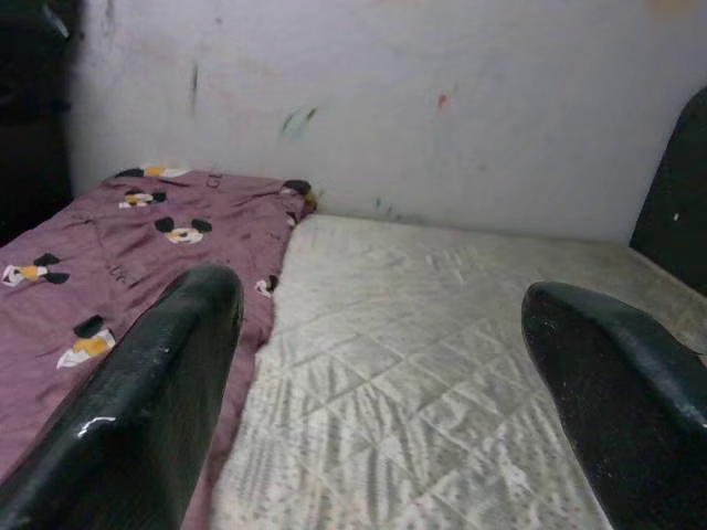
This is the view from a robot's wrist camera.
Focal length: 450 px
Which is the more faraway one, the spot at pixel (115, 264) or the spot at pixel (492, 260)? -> the spot at pixel (492, 260)
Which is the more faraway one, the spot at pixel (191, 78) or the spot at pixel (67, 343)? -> the spot at pixel (191, 78)
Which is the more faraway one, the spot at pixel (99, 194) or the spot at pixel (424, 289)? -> the spot at pixel (99, 194)
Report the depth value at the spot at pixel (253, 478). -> 542 mm
